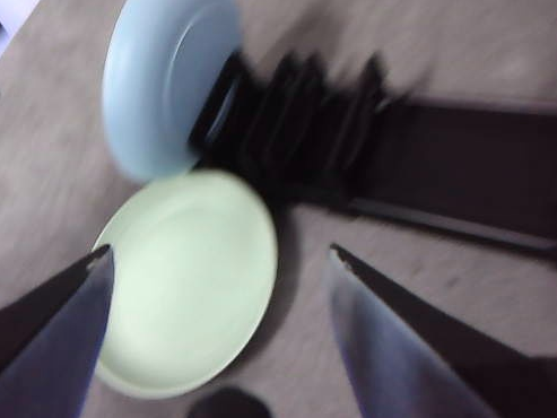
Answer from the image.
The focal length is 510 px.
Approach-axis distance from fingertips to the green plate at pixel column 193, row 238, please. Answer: About 30.8cm.
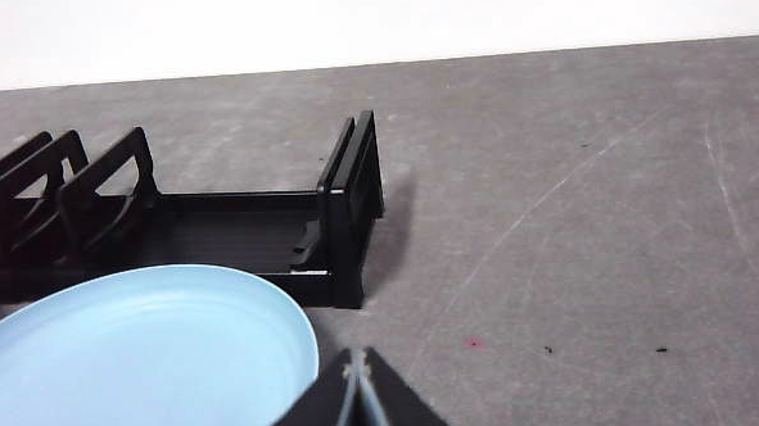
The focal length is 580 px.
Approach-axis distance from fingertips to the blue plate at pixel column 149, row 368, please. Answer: About 16.0cm.
